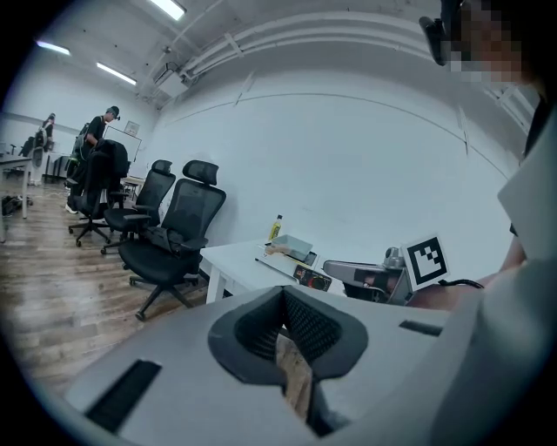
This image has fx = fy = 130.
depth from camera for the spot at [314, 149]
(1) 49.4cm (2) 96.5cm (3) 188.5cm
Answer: (2) 96.5cm
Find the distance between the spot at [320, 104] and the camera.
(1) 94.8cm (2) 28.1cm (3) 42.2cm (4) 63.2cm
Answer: (1) 94.8cm
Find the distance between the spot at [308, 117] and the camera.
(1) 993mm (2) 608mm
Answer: (1) 993mm
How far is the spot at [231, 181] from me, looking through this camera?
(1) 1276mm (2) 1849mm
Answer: (1) 1276mm
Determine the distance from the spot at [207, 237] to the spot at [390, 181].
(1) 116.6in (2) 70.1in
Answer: (2) 70.1in
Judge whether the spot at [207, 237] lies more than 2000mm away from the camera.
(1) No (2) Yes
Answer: (1) No
